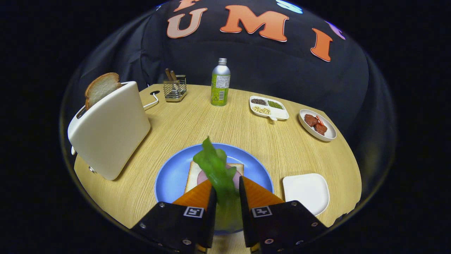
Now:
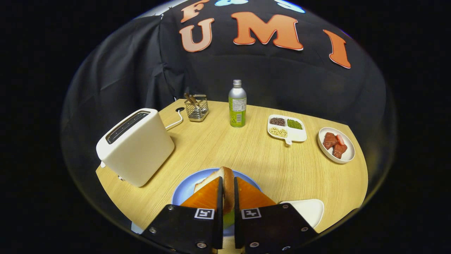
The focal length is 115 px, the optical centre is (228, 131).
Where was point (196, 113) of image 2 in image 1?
[174, 94]
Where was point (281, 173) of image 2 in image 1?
[273, 148]
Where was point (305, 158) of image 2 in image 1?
[291, 135]
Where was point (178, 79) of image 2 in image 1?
[154, 65]
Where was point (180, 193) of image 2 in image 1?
[165, 179]
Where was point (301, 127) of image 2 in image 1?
[281, 108]
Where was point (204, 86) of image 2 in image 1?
[181, 71]
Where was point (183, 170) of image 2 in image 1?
[163, 152]
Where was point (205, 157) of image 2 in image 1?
[188, 136]
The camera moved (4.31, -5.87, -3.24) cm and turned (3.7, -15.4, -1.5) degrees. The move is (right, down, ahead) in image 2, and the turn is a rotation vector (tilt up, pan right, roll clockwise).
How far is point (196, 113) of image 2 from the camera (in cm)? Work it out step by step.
In image 1: (174, 94)
Lens distortion: too large to triangulate
Depth ≈ 48.6 cm
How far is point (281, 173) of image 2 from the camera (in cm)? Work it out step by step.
In image 1: (273, 148)
Lens distortion: too large to triangulate
Depth ≈ 27.2 cm
